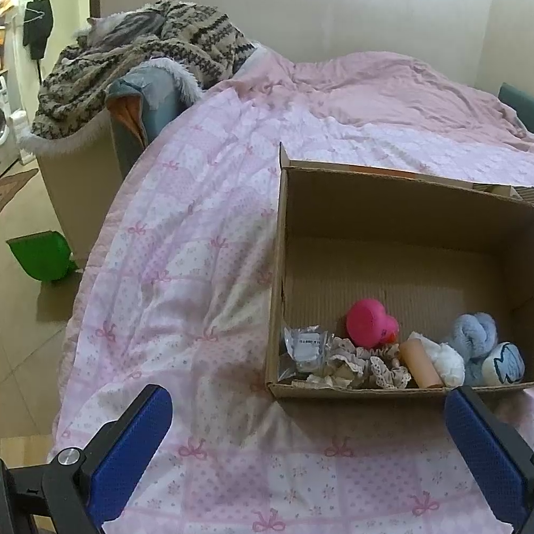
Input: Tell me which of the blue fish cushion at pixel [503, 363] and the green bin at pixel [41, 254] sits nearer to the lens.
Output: The blue fish cushion, by the look of it.
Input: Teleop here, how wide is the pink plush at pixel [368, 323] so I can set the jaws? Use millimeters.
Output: About 55 millimeters across.
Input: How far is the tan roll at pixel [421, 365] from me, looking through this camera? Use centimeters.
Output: Roughly 30.1 centimeters.
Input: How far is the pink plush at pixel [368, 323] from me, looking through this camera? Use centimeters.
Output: 33.2 centimeters from the camera.
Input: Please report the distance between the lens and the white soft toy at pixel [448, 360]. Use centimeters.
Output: Looks like 30.8 centimeters.
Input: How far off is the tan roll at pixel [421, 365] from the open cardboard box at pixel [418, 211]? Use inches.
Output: Approximately 6.7 inches.
